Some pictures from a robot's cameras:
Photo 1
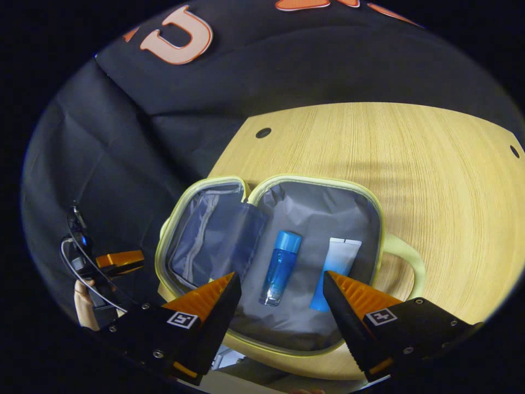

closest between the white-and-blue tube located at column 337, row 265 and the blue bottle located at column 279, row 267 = the white-and-blue tube
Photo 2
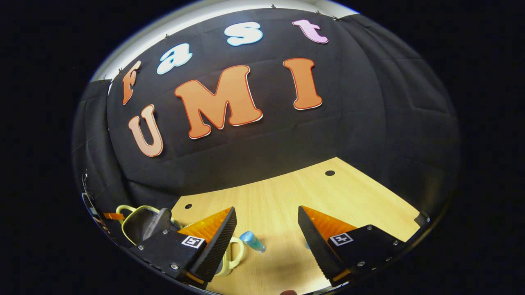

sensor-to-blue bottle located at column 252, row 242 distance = 26.3cm
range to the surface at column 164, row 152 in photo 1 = 70.1cm
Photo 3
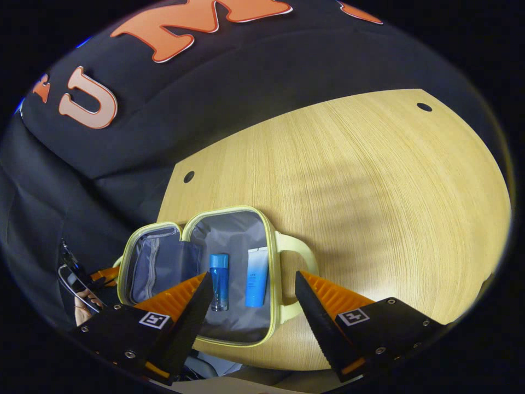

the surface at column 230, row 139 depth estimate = 58.7cm
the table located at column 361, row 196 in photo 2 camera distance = 38.6cm
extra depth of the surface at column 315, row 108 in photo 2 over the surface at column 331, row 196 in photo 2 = 12.3cm
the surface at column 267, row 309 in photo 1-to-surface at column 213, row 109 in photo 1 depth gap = 33.9cm
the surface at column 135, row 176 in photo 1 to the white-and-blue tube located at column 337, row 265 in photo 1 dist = 77.2cm
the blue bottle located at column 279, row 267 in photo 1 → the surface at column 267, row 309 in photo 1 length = 8.4cm
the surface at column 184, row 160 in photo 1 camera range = 78.0cm
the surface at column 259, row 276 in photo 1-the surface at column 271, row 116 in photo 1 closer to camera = the surface at column 259, row 276 in photo 1
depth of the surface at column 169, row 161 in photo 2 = 58.6cm
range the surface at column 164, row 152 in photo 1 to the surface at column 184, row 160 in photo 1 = 11.5cm
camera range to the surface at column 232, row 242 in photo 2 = 35.9cm
